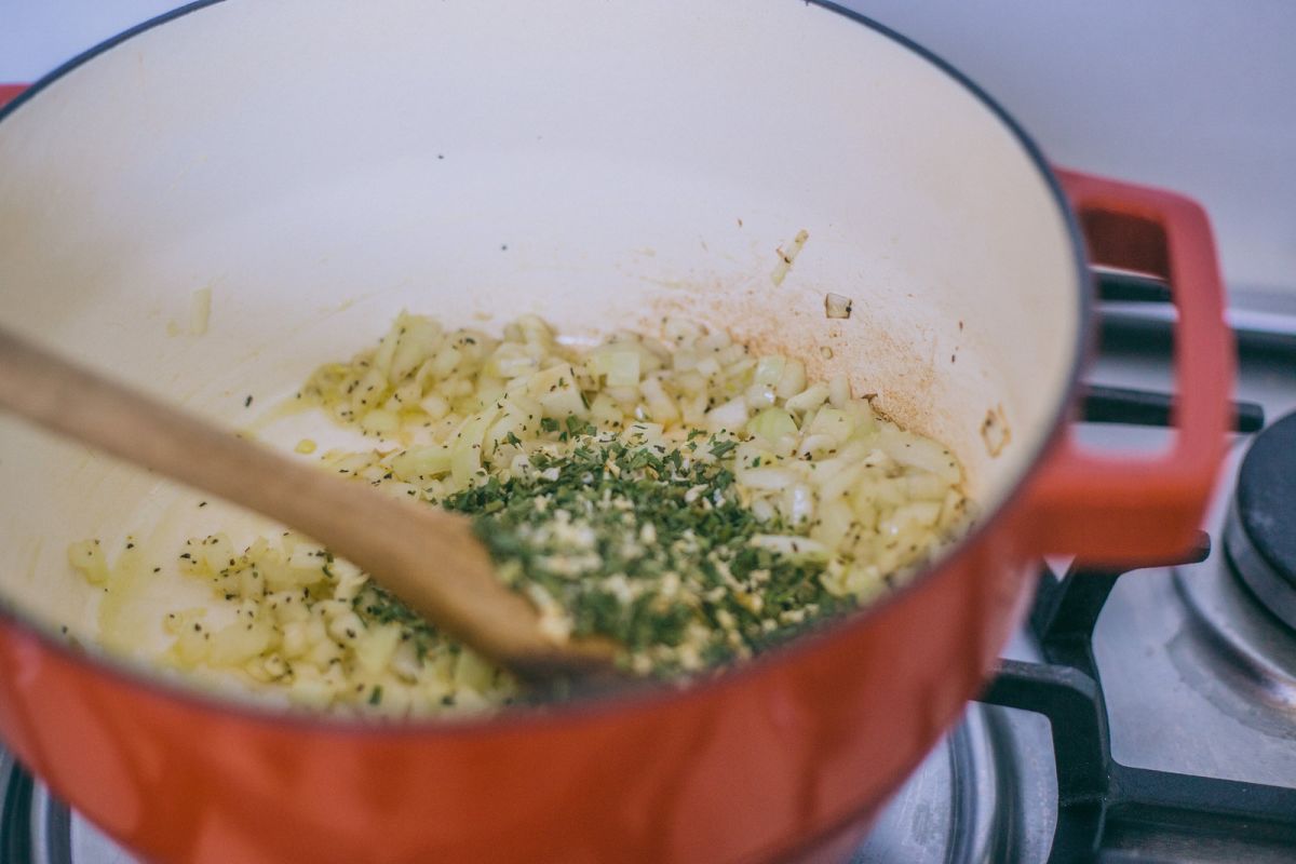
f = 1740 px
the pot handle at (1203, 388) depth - 362 millimeters
